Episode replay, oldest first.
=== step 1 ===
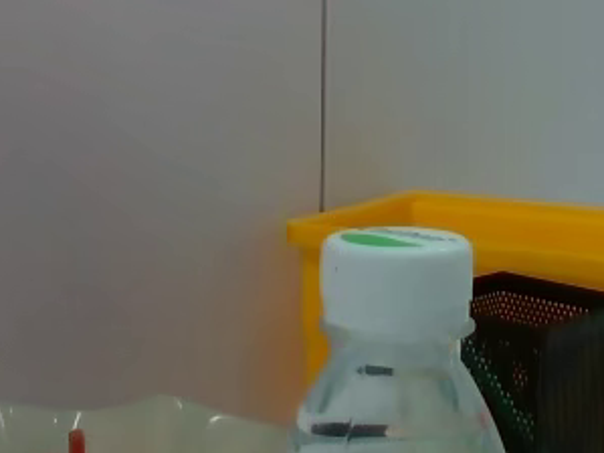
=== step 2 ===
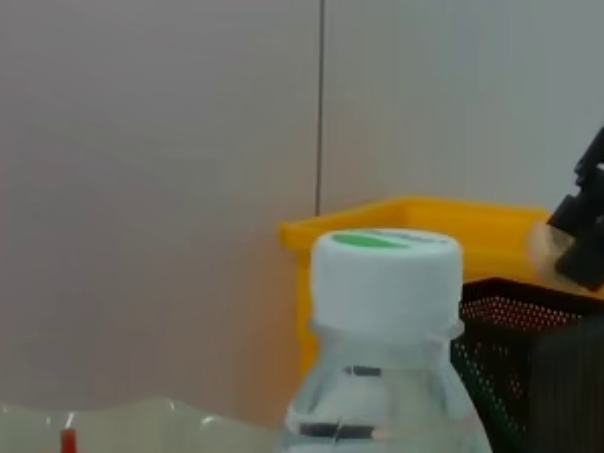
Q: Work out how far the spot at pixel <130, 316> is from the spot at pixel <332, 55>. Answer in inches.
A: 7.3 inches
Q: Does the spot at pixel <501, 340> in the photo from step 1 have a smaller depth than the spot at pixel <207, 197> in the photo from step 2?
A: yes
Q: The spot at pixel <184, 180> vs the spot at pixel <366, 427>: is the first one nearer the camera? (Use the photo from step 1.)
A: no
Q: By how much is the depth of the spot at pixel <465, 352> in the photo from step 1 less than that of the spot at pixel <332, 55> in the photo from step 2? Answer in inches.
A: 7.4 inches
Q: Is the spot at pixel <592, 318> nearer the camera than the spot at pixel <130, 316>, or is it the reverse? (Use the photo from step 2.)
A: the spot at pixel <592, 318>
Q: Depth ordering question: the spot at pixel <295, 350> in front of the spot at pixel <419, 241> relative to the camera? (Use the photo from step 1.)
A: no
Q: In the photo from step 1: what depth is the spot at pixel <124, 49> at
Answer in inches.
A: 22.3 inches
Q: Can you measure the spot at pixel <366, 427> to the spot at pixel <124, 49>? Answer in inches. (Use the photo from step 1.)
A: 13.9 inches
